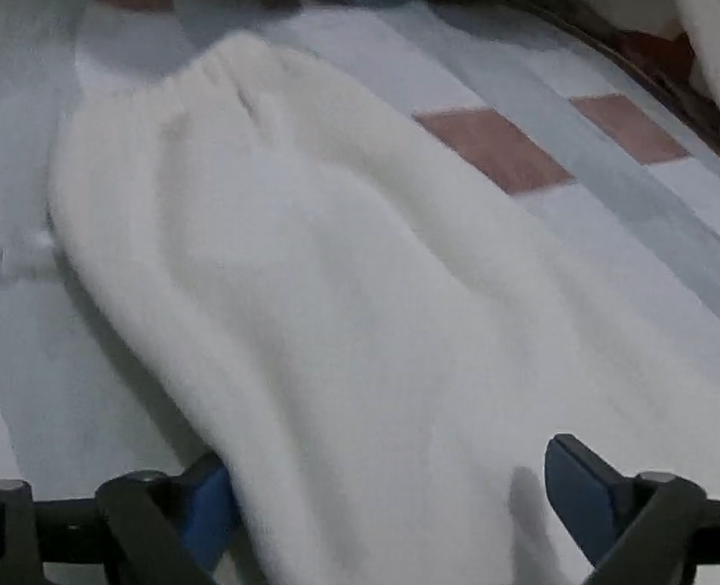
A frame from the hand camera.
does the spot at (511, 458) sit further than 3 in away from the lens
Yes
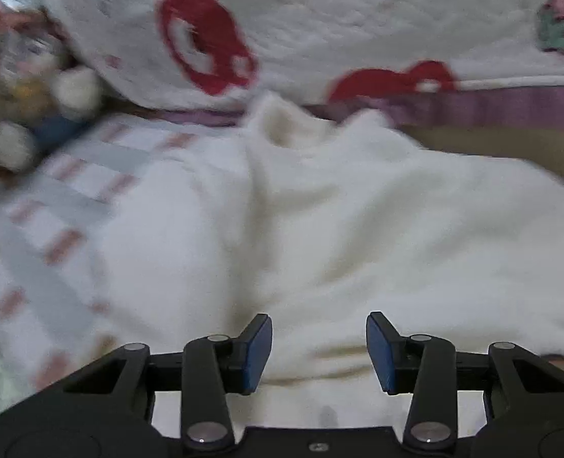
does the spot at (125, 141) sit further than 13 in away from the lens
Yes
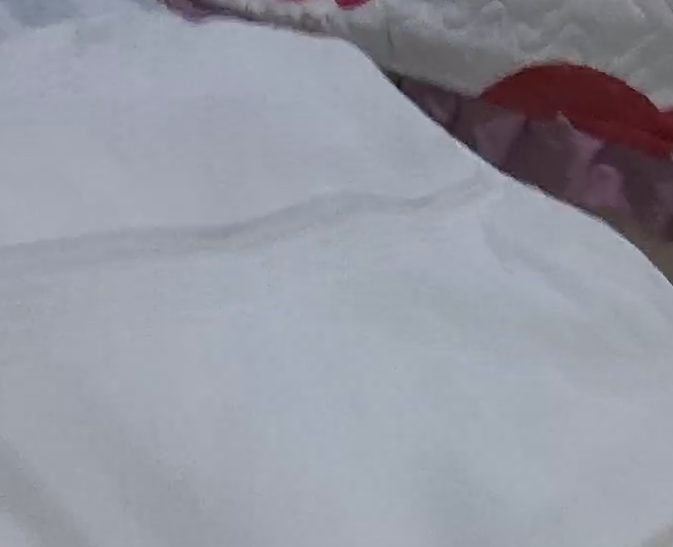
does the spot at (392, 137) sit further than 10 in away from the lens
Yes
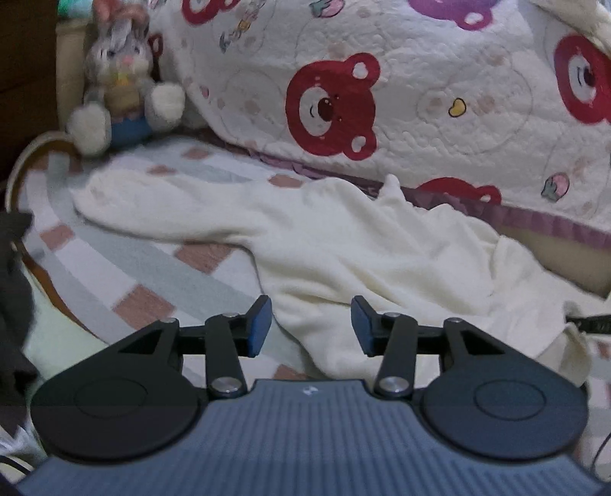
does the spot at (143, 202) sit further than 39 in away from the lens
No
